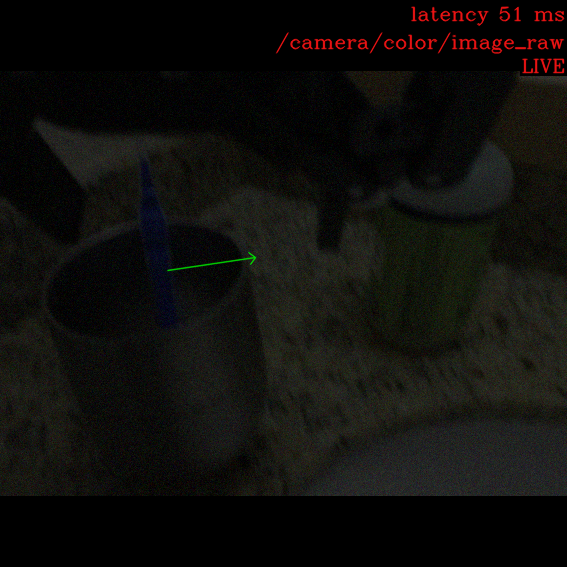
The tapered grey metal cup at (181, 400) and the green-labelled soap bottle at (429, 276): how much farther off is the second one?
75 mm.
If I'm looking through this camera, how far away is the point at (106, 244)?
196 mm.
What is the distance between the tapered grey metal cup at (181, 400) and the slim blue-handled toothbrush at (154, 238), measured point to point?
72 mm.
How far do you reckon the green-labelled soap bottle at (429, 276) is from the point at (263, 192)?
265 mm.
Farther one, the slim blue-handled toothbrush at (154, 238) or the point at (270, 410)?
The point at (270, 410).
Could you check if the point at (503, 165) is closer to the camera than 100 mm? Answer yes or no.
No.
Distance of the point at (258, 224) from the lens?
416 mm.
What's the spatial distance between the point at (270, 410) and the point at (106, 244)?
130 mm.
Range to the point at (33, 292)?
314 mm.
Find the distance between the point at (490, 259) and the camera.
365 mm.
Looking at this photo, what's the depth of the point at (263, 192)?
466 mm.
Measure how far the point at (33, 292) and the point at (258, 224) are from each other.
199 mm.
